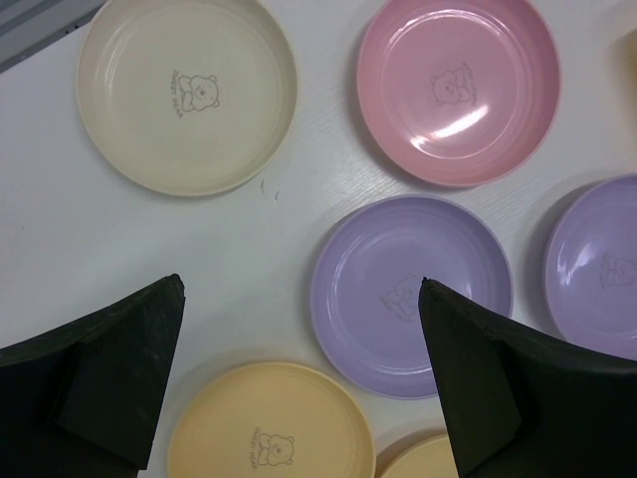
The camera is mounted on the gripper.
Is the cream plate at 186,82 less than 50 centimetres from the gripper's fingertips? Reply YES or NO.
YES
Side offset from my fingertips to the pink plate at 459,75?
About 14.6 centimetres to the right.
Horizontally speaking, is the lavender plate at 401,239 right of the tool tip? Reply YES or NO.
YES
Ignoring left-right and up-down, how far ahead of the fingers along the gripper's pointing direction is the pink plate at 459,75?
About 29.1 centimetres, forward only.
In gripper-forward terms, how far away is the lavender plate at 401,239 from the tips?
The lavender plate at 401,239 is 17.0 centimetres ahead.
